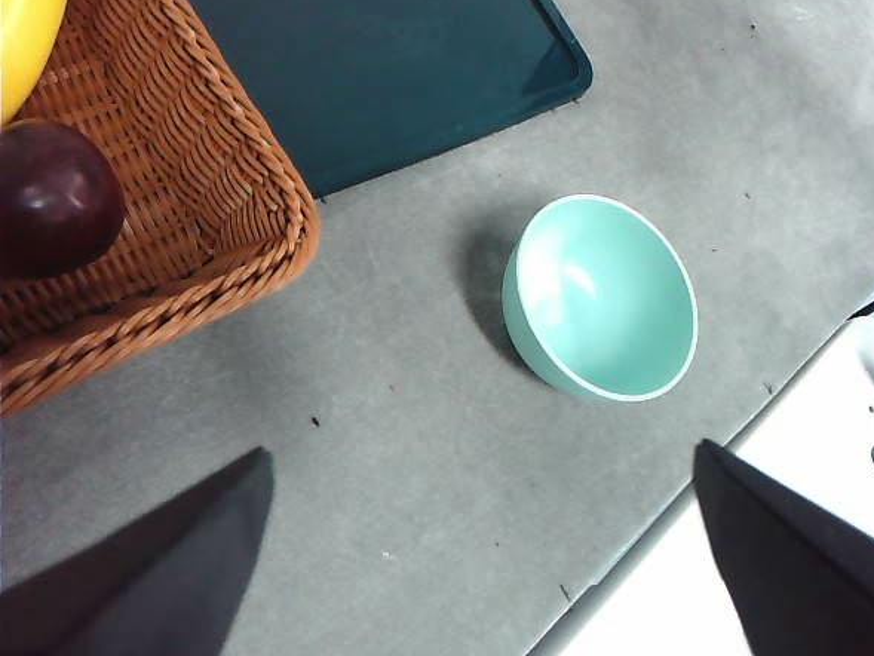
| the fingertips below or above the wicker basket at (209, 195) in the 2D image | below |
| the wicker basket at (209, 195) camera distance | 31.7cm |
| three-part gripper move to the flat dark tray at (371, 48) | 7.2cm to the left, 7.1cm up, 34.2cm forward |
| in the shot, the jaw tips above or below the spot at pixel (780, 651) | above |
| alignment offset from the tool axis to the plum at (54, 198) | 15.6cm to the left, 2.0cm up |
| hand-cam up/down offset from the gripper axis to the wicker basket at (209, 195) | 0.6cm up |
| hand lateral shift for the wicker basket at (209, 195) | 13.0cm to the left |
